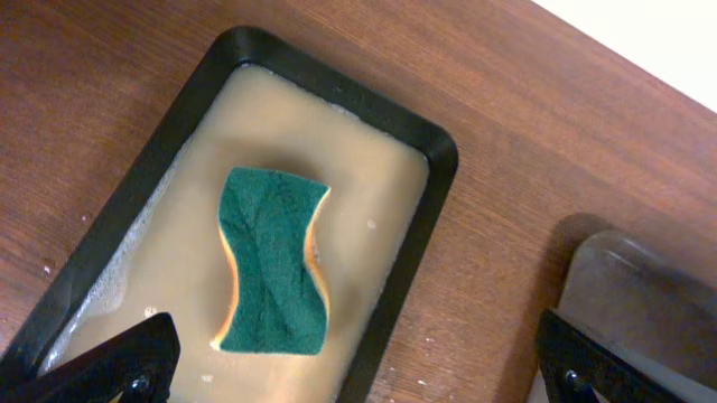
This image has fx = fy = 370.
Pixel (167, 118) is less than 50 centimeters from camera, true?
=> yes
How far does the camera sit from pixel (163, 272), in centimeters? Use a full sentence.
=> The depth of pixel (163, 272) is 24.2 centimeters.
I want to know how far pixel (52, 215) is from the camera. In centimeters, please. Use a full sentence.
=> Along the camera's viewing axis, pixel (52, 215) is 23.7 centimeters out.
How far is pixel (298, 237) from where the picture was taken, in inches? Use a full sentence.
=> The camera is separated from pixel (298, 237) by 9.3 inches.
